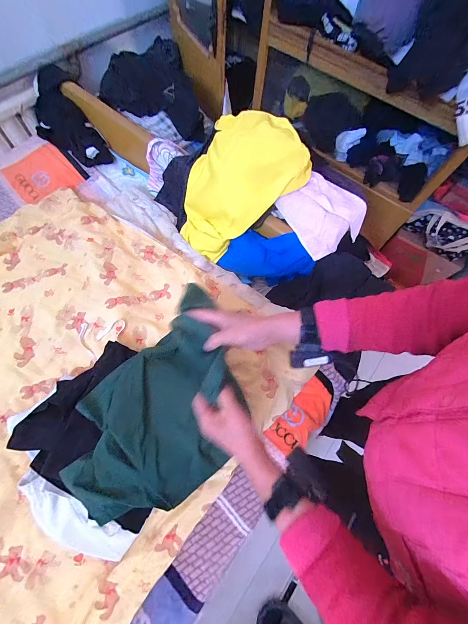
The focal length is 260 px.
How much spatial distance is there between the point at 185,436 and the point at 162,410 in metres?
0.085

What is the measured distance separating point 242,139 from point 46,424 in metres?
0.852

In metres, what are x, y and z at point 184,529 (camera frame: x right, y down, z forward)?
(-0.118, 0.523, 0.636)

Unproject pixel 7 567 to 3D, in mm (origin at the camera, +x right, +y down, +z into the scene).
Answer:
(-476, 536, 556)

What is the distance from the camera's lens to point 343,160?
1.229 m

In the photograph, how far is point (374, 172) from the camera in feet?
3.766

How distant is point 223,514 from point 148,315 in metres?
0.549

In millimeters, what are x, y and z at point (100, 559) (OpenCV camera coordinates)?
(-303, 561, 601)

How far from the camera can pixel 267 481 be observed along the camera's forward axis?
13.92 inches

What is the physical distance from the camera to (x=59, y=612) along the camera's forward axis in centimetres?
56.4

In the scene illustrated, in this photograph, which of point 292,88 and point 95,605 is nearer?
point 95,605

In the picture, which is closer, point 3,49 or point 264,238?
point 264,238

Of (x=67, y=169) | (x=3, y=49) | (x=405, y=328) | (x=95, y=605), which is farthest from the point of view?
(x=3, y=49)

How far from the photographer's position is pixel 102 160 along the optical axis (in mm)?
988

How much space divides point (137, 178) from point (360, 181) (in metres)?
0.949

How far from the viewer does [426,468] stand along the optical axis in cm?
23.9

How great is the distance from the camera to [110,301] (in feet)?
2.466

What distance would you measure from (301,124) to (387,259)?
781 millimetres

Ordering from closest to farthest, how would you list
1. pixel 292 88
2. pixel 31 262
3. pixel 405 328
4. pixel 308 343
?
pixel 405 328, pixel 308 343, pixel 31 262, pixel 292 88

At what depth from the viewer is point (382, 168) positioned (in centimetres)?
113.5

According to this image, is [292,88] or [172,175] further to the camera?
[292,88]

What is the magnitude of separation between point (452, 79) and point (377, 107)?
1.283 ft

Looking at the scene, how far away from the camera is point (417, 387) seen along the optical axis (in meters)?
0.299
